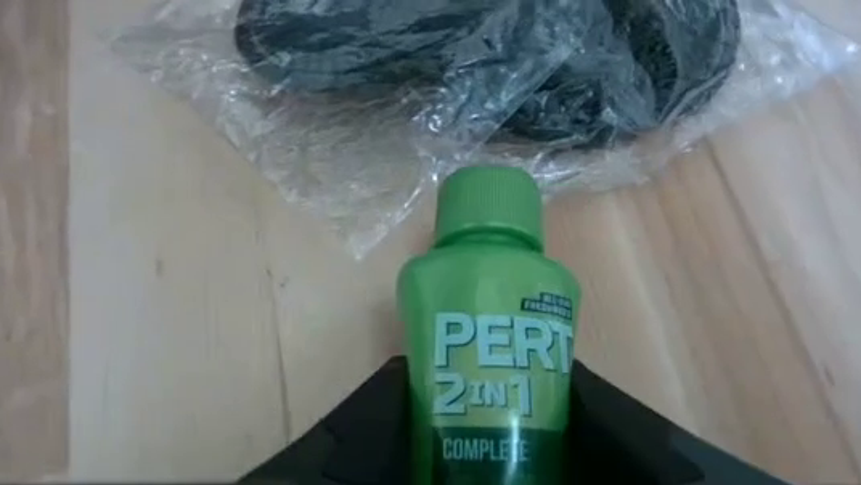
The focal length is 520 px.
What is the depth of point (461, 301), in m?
0.09
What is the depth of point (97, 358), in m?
0.10
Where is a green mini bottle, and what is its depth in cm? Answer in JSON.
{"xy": [489, 297], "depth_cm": 8.7}
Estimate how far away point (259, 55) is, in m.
0.12
